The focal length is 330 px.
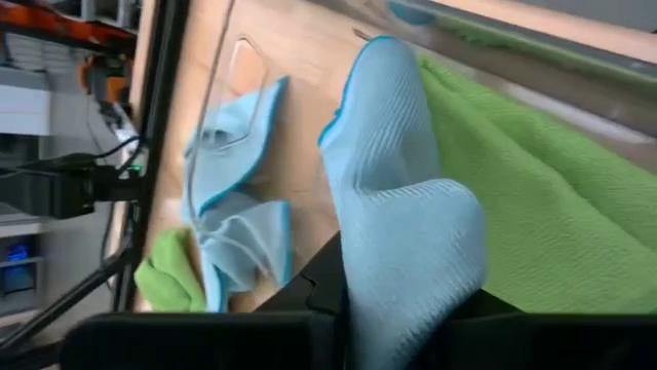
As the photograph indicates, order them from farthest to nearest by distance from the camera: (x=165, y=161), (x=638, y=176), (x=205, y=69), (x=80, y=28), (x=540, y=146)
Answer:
(x=80, y=28), (x=165, y=161), (x=205, y=69), (x=540, y=146), (x=638, y=176)

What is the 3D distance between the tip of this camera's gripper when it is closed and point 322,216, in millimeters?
181

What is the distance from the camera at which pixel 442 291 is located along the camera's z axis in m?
0.064

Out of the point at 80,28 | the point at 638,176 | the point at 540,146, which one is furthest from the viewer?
the point at 80,28

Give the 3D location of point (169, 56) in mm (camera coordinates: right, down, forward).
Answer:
(-227, -188, 473)

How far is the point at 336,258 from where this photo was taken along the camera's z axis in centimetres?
8.2

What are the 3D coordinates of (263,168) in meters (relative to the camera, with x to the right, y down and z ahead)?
(-0.067, -0.020, 0.345)

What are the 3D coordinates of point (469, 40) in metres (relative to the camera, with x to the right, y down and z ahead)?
(0.084, -0.087, 0.196)

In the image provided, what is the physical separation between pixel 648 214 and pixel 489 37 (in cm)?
11.5

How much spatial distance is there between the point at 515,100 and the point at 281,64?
0.711 feet

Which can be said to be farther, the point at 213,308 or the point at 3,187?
the point at 3,187

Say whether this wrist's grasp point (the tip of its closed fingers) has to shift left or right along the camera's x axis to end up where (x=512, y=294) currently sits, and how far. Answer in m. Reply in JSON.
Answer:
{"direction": "right", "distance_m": 0.081}

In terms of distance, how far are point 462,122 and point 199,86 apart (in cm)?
36.9

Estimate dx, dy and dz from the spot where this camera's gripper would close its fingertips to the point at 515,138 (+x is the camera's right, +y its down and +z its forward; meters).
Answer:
(0.086, -0.044, 0.060)

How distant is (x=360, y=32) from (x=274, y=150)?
13.8 centimetres

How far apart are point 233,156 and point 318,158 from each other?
9.8 centimetres

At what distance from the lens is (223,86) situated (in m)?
0.396

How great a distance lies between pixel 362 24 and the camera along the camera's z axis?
9.91 inches

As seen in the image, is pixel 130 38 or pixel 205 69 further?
pixel 130 38

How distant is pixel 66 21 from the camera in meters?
1.909

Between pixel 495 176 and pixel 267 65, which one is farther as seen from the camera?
pixel 267 65

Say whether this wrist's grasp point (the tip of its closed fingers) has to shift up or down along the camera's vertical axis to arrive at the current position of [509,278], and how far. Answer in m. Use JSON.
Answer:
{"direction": "down", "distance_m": 0.027}

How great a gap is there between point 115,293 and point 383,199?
774mm

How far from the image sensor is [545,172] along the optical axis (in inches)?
6.10

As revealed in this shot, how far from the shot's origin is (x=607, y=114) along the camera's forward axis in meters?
0.154

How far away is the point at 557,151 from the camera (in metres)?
0.157

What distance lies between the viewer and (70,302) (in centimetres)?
56.8
